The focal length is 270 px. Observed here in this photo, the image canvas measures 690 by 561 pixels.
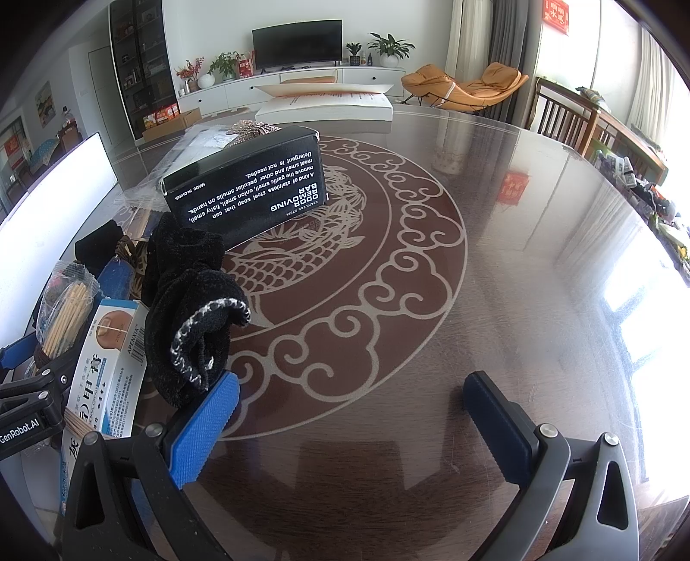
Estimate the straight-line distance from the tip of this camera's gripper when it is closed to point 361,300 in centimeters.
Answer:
3.6

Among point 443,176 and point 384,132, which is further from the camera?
point 384,132

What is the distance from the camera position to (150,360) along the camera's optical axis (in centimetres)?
7.2

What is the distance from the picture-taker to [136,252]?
5.91 inches

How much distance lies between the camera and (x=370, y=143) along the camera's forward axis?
0.27 metres

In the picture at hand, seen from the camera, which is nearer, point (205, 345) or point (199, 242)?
point (205, 345)

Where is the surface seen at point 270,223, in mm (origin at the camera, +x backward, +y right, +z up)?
(-171, -54, 49)

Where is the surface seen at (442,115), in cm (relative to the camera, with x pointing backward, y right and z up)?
(-37.0, 16.5, 32.1)

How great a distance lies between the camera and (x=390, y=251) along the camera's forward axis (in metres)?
0.16

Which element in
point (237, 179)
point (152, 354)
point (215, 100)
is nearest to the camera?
point (152, 354)

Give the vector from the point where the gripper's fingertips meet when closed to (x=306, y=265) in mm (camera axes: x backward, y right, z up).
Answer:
(-25, -26, 55)

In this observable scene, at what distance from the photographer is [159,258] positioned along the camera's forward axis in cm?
10.5

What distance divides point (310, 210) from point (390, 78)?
2644mm

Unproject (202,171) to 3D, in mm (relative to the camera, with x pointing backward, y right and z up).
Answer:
(-120, -82, 70)

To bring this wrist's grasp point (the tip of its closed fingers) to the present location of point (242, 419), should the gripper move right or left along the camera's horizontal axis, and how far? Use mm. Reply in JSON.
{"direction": "left", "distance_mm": 49}

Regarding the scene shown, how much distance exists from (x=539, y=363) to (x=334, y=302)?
0.12 metres

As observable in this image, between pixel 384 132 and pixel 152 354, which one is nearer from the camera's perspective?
pixel 152 354

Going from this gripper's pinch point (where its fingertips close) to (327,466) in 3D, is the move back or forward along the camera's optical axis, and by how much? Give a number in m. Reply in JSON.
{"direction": "back", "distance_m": 0.037}

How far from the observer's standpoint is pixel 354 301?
5.50 inches

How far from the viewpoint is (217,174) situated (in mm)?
125

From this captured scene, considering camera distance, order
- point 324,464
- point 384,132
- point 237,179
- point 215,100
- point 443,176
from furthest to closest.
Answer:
1. point 215,100
2. point 384,132
3. point 443,176
4. point 237,179
5. point 324,464

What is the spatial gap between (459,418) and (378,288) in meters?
0.08

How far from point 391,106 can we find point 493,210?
239mm

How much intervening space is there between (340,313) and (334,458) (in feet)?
0.23

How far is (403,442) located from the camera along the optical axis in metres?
0.10

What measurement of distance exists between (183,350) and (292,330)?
6.1cm

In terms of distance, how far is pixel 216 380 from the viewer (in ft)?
0.30
